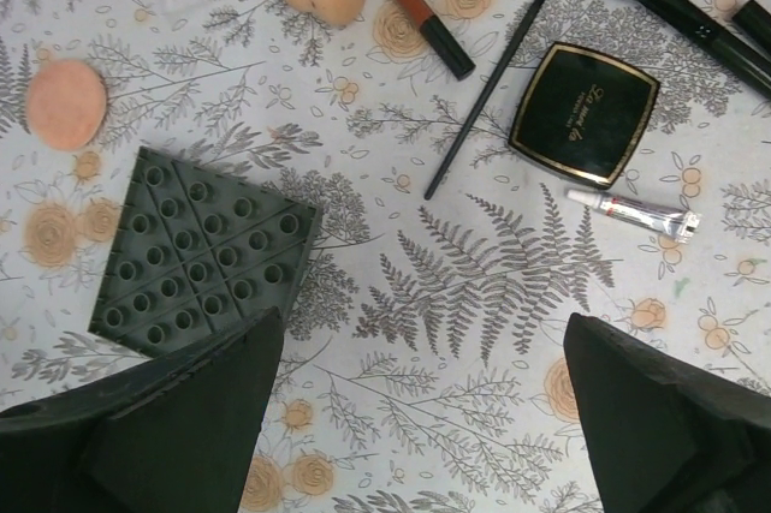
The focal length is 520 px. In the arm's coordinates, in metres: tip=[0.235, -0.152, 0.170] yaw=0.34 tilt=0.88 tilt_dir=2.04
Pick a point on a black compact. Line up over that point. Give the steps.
Black compact: at (586, 103)
Spot straight below the gripper: (465, 293)
Offset right in the image: about 0.066 m
Offset up in the image: about 0.103 m
Image right, in the arm's axes = (cos(yaw), sin(yaw)) = (cos(0.34), sin(0.34)) = (0.943, 0.333)
Image up, in the arm's axes = (-sin(yaw), cos(yaw)) = (-0.333, 0.943)
Move = offset right * image right + offset up * image up = 0.066 * (0.943, 0.333) + 0.103 * (-0.333, 0.943) = (0.028, 0.119) m
Goal = tip + move = (0.235, -0.152) + (0.028, 0.119) = (0.263, -0.033) m
Length of the move = sqrt(0.028^2 + 0.119^2) = 0.122 m
Already lined up (within 0.02 m)? 0.122 >= 0.02, so no
